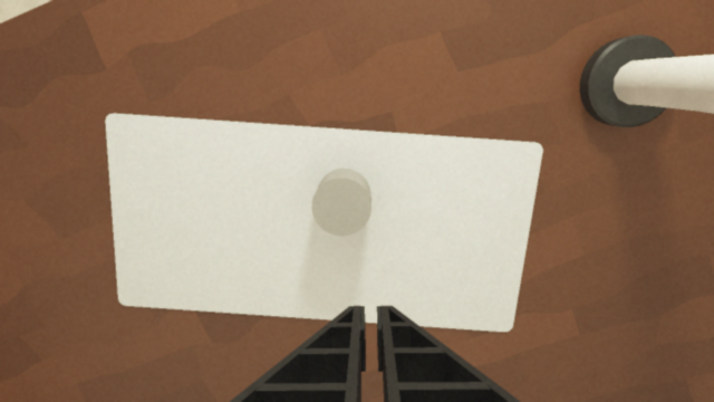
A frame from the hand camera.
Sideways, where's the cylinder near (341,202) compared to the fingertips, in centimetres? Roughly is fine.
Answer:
Left 3 cm.
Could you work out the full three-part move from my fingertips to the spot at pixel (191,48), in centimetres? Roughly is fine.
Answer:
Left 19 cm, up 13 cm, forward 34 cm.
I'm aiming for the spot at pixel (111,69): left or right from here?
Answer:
Left.
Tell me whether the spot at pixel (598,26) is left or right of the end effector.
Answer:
Right.
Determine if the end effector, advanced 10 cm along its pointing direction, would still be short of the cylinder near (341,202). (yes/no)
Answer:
Yes.
